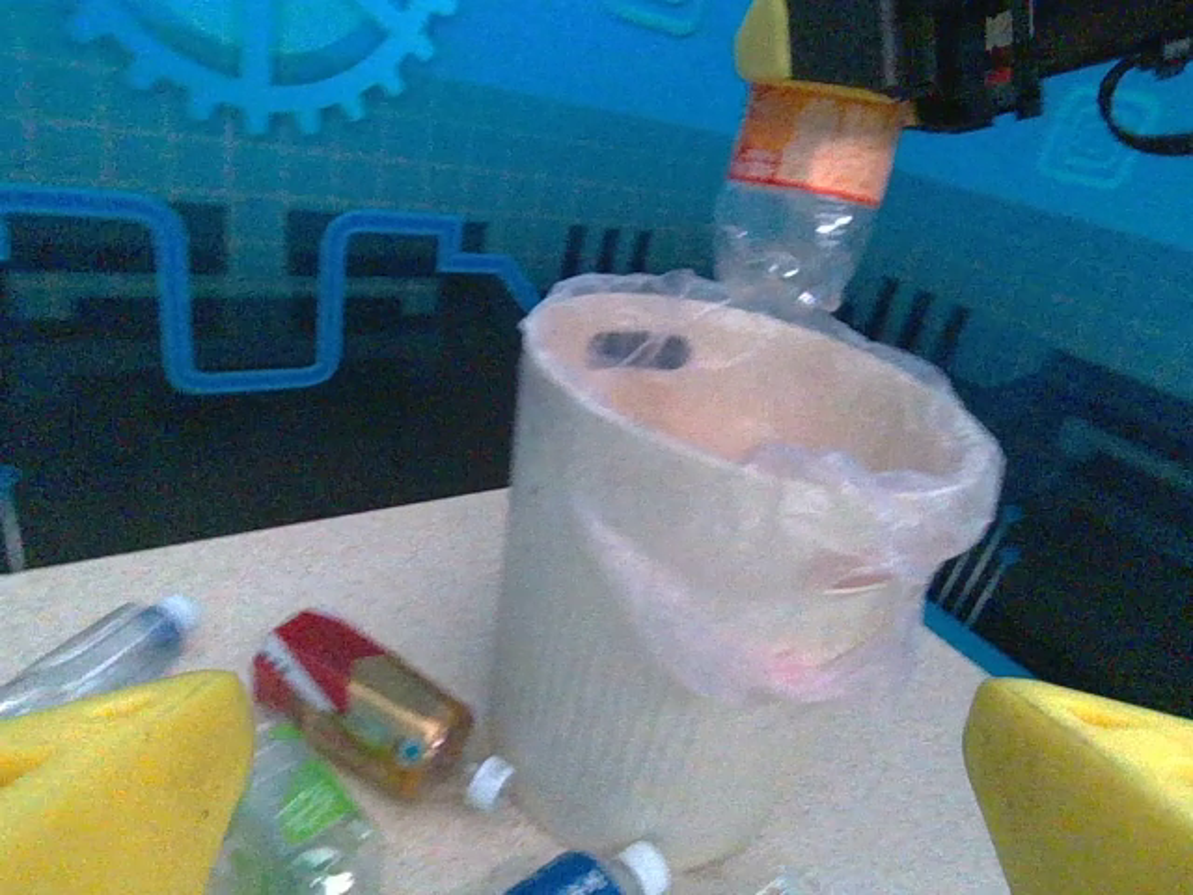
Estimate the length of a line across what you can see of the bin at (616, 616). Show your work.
Real size: about 22.6 cm
Edges: (503, 555), (923, 592)
Size in the image = sqrt((923 - 503)^2 + (592 - 555)^2) = 422 px
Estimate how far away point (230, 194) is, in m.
0.525
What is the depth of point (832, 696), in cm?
34.8
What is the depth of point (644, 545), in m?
0.324
